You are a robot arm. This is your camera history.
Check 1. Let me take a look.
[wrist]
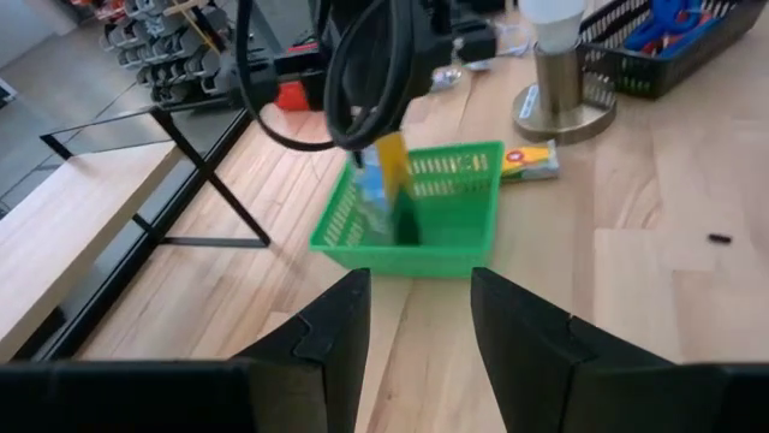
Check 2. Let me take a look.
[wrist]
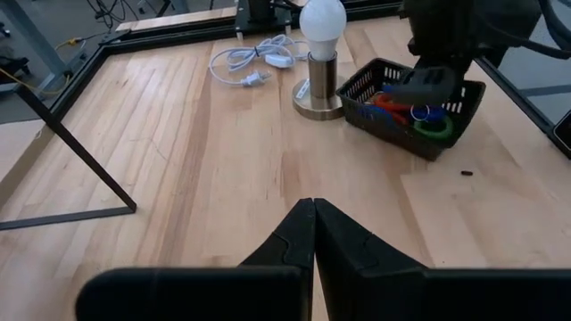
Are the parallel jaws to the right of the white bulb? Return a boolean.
false
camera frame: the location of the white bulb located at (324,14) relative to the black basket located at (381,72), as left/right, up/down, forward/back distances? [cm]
9 left / 5 up / 7 back
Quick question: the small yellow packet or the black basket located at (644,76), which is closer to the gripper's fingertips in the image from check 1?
small yellow packet
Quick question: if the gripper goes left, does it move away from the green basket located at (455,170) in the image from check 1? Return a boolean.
true
